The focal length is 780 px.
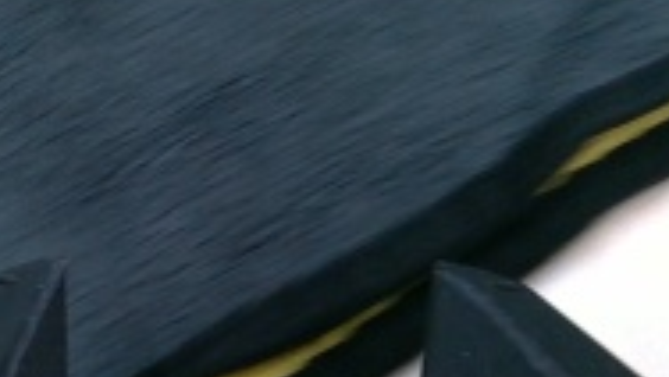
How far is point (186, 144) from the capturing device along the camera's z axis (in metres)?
0.14

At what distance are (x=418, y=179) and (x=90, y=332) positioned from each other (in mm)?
64

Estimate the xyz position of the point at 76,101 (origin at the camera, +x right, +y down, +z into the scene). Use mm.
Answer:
(-51, -17, 148)

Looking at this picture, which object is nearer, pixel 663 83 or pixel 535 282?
pixel 535 282

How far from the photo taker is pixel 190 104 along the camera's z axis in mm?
150

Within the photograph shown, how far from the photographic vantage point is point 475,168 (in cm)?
14.8

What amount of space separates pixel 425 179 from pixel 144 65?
59 millimetres

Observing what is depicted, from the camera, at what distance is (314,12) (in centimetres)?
16.3

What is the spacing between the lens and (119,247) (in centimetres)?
13.3

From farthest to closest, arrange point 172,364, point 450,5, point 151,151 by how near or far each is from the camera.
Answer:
point 450,5 → point 151,151 → point 172,364

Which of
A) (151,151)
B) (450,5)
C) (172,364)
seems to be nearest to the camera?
(172,364)

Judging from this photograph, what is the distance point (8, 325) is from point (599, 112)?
11.8 centimetres

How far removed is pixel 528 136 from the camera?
0.500 feet

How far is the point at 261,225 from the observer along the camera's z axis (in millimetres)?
138

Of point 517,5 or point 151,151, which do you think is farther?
point 517,5

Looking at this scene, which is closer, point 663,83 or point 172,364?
point 172,364

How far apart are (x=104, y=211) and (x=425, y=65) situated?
68mm

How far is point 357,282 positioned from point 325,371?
0.055ft

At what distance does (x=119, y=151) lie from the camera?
143mm

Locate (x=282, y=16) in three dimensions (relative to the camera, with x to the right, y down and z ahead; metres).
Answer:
(-0.011, -0.035, 0.162)

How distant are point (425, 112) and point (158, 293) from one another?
6.1cm

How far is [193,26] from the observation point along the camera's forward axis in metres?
0.16

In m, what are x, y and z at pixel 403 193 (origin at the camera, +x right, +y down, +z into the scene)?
(0.012, 0.001, 0.144)
